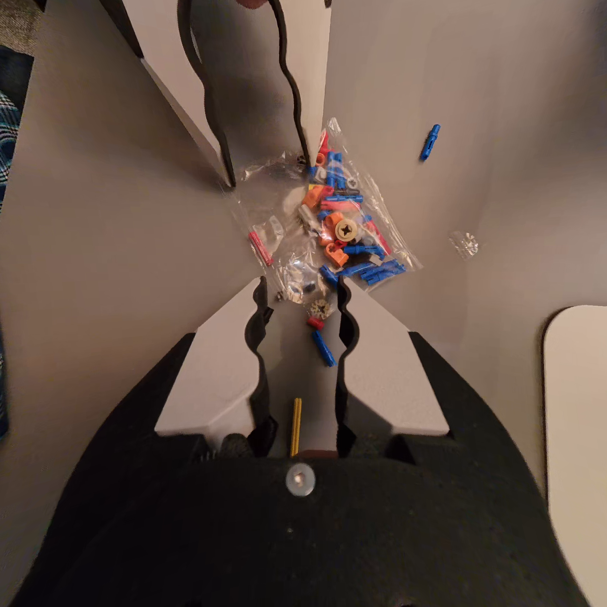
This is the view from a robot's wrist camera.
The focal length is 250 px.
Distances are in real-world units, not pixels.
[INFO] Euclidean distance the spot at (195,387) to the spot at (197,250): 113 millimeters.
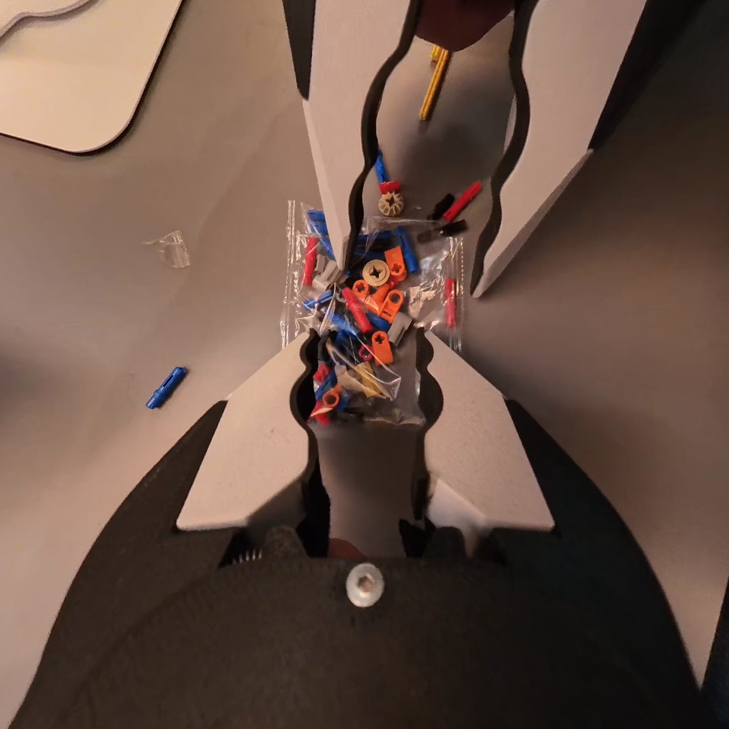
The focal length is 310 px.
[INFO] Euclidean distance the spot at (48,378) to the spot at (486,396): 215 millimeters.
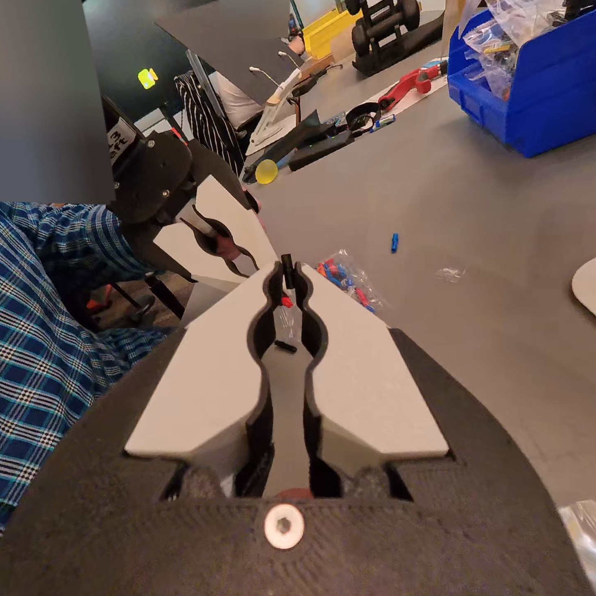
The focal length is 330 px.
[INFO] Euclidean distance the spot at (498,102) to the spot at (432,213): 122 millimeters.
